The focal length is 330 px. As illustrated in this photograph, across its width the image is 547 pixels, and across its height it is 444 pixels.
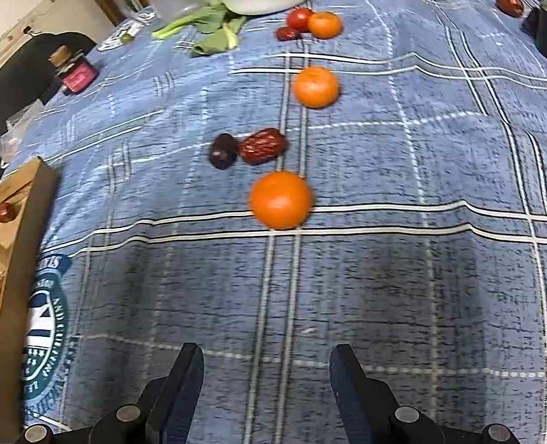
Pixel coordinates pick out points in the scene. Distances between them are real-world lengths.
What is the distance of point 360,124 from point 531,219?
126mm

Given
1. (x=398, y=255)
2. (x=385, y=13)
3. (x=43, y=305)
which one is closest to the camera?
(x=398, y=255)

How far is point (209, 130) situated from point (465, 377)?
0.245m

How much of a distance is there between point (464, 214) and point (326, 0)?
13.08 inches

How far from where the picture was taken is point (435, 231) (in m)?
0.157

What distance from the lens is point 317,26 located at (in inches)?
10.91

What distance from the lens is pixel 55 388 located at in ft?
0.583

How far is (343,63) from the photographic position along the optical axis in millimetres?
249

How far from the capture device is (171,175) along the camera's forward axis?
0.244 m

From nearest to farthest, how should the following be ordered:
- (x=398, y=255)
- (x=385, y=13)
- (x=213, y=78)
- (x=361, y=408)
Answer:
(x=361, y=408)
(x=398, y=255)
(x=385, y=13)
(x=213, y=78)

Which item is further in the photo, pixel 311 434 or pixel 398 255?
pixel 398 255

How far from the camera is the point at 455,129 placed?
18.0cm

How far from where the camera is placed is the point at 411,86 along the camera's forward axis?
214 millimetres

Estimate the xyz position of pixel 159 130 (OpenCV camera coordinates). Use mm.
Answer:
(-96, -81, 260)

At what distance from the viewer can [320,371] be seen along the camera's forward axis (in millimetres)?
139

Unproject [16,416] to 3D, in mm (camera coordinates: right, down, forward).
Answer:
(-217, 153, 169)

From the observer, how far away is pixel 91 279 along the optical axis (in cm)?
21.8

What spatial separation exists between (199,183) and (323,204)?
3.65 inches

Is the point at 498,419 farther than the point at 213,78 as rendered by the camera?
No

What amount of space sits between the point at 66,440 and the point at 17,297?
0.789ft

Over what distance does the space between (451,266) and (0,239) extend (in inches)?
18.26

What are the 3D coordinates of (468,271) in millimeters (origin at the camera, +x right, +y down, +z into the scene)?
(97, 21, 138)

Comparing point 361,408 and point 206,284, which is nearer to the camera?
point 361,408
